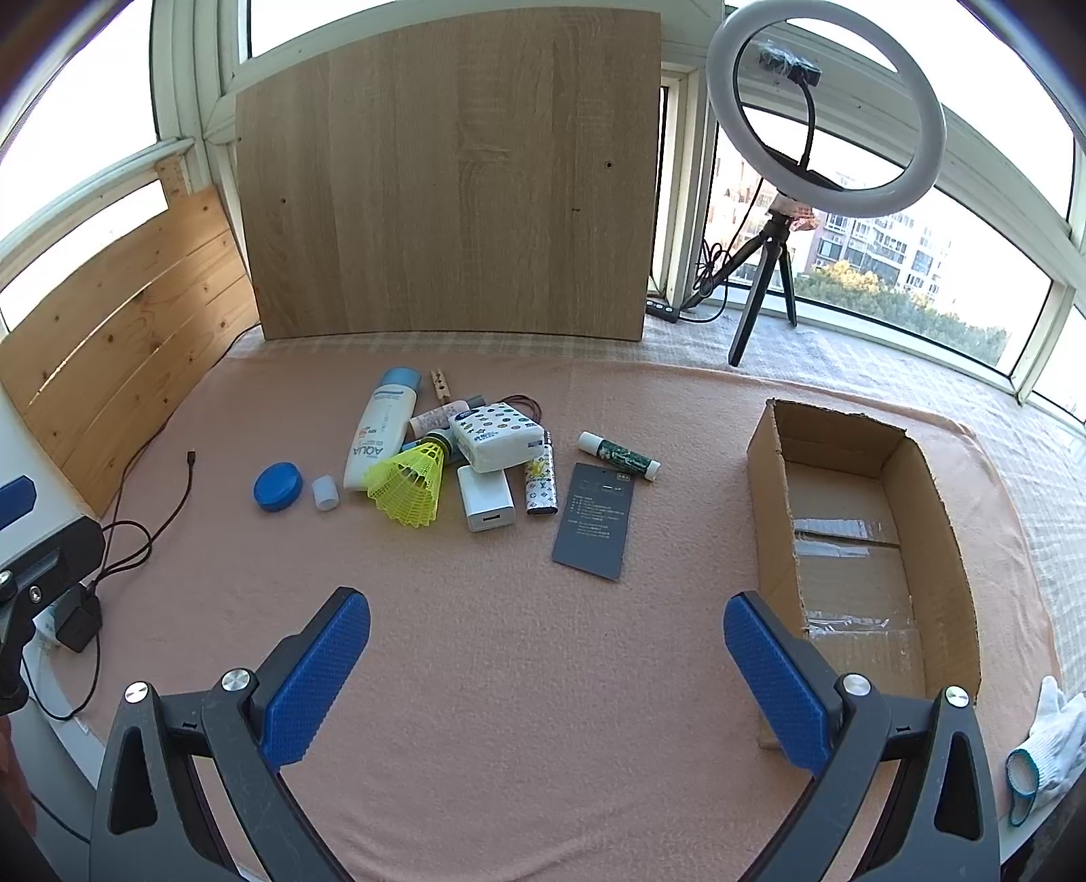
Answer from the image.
Depth-wise, of the pink cloth at pixel (537, 718) and the dark card at pixel (590, 543), the nearer is the pink cloth.
The dark card at pixel (590, 543) has a width of 2 inches.
Looking at the blue round lid at pixel (277, 488) and the cardboard box at pixel (861, 570), the one further back is the blue round lid.
distance from the blue round lid at pixel (277, 488) to the pink cloth at pixel (537, 718) is roughly 11 inches
